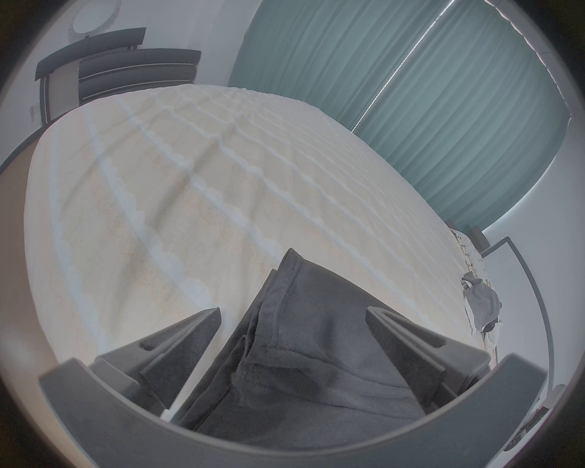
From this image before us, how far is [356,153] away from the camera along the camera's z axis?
0.578 meters

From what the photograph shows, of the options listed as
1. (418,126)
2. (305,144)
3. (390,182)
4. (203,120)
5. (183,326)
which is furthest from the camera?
(418,126)

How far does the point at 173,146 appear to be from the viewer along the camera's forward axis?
0.161 metres

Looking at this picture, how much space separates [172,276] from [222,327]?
2.06 inches

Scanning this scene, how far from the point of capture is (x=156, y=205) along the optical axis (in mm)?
115

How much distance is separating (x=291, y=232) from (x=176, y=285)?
0.119 meters

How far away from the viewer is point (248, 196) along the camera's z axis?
0.571 feet

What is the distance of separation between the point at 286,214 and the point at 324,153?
0.278 meters

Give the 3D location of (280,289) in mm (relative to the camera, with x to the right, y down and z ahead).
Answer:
(-9, 44, 120)

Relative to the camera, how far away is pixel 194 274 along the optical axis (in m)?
0.107

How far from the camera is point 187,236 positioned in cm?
12.0

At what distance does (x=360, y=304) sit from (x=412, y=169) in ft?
5.262

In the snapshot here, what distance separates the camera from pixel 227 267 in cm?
12.3

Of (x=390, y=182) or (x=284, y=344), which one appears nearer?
(x=284, y=344)

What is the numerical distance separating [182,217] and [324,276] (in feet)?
0.458

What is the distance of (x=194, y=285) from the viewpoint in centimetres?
10.3

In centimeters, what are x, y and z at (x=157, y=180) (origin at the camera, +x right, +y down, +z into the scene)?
(-13.8, -5.5, 12.7)

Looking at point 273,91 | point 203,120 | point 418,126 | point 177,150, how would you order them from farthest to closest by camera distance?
point 273,91, point 418,126, point 203,120, point 177,150

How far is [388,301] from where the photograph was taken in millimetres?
184

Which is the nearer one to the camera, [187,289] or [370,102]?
[187,289]

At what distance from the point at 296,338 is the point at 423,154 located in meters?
1.681

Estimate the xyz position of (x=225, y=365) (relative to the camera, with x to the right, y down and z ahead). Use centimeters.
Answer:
(-4.2, 8.4, 7.8)

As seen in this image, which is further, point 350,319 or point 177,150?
point 177,150
